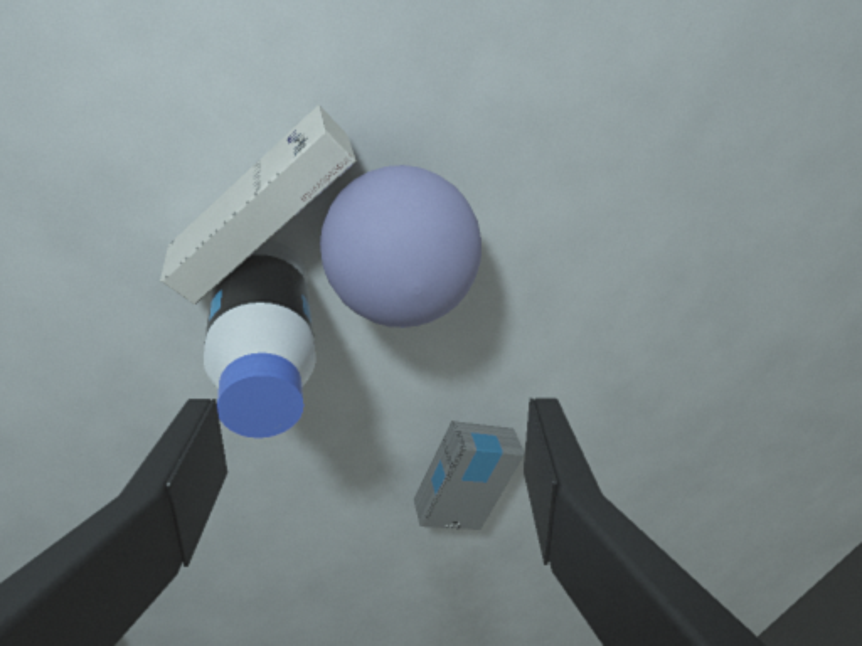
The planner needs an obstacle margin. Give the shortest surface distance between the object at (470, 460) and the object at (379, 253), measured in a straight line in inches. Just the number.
4.3
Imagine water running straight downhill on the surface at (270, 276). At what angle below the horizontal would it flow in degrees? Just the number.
90
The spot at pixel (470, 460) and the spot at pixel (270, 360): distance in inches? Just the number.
6.9
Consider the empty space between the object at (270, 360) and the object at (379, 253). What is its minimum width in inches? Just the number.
0.5
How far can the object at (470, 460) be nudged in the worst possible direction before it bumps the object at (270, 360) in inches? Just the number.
4.9
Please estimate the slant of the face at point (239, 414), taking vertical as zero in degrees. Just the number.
90
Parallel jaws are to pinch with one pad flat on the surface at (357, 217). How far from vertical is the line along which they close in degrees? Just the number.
64
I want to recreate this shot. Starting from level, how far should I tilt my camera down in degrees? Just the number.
52
